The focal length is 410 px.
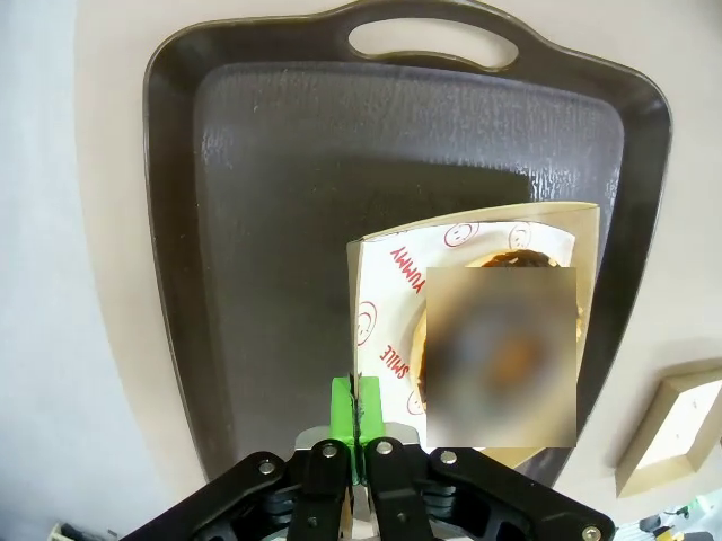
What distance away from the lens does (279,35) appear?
6.69 inches

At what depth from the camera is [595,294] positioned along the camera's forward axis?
242mm

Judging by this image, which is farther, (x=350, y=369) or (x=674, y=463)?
(x=674, y=463)

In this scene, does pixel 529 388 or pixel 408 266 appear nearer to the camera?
pixel 408 266

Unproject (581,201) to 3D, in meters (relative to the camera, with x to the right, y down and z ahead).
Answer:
(0.133, -0.045, 0.218)

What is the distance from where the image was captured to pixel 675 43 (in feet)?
0.576

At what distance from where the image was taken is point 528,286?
0.508ft

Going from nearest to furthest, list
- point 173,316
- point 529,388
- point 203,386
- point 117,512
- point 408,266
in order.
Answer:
point 408,266, point 529,388, point 173,316, point 203,386, point 117,512

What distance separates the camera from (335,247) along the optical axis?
0.753 ft

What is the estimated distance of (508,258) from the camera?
16.0cm

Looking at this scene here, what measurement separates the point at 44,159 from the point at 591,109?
145.5 cm

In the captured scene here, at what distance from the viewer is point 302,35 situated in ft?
0.558

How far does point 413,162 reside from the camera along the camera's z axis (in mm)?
211

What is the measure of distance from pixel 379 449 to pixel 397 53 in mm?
179

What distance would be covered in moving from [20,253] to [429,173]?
1.603 metres

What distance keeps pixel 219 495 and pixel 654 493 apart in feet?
1.760

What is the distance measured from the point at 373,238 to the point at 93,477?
92.84 inches

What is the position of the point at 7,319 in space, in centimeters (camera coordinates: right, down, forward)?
(-151.0, 18.8, 127.0)

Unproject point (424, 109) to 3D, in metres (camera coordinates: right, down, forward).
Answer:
(0.034, -0.087, 0.200)

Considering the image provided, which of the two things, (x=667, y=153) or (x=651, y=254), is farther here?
(x=651, y=254)

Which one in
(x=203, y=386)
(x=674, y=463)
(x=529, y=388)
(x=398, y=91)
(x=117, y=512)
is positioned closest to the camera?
(x=529, y=388)

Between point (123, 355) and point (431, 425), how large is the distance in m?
0.229

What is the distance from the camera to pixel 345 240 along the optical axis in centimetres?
22.8
